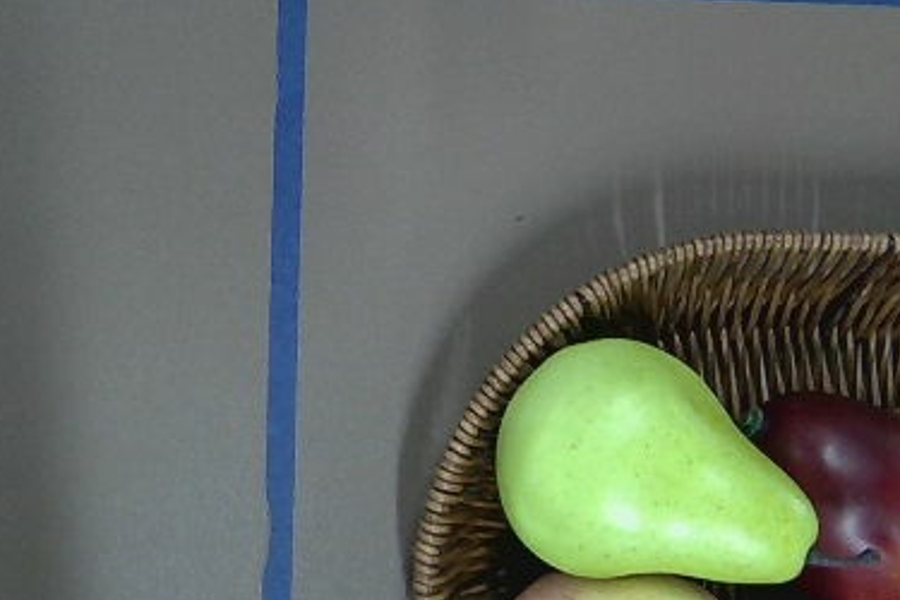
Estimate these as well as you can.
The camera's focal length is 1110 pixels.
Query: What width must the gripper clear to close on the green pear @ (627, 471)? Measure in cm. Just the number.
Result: 7.7
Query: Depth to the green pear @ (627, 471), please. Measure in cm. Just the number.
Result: 30.8
